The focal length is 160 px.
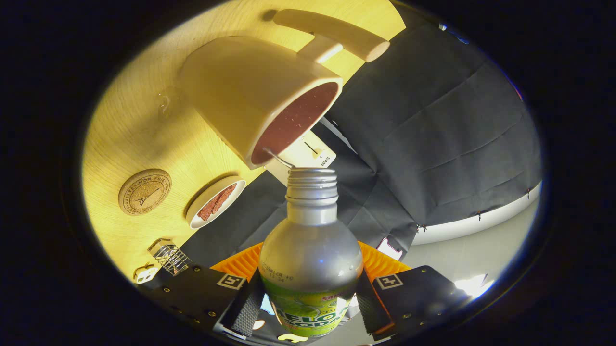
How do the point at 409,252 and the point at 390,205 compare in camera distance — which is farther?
the point at 409,252

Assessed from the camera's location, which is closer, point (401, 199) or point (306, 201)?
point (306, 201)

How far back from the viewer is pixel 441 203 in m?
0.816

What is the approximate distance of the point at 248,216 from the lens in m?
0.608

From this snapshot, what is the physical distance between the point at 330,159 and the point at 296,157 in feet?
0.306

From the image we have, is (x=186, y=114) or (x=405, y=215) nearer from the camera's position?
(x=186, y=114)

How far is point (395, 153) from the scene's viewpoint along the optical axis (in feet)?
2.616

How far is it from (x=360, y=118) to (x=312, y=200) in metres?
0.829

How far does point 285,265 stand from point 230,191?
1.185ft

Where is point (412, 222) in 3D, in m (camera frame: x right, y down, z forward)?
(0.838, 0.410, 1.074)

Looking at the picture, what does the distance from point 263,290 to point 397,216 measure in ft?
3.800

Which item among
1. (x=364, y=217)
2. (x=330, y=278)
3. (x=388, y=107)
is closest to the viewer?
(x=330, y=278)

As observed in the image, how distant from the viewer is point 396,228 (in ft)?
3.190

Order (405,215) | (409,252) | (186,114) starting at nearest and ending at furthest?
(186,114)
(405,215)
(409,252)

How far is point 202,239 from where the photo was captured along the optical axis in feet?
1.614

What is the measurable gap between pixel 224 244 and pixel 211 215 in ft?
0.896

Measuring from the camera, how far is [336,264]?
0.070m

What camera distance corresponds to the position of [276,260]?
0.243 feet

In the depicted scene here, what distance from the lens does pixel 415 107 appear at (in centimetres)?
55.0

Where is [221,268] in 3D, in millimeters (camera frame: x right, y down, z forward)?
(-59, 67, 75)

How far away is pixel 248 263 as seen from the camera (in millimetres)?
88

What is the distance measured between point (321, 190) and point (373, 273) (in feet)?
0.227

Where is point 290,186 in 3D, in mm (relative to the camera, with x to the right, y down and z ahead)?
(-11, 4, 86)
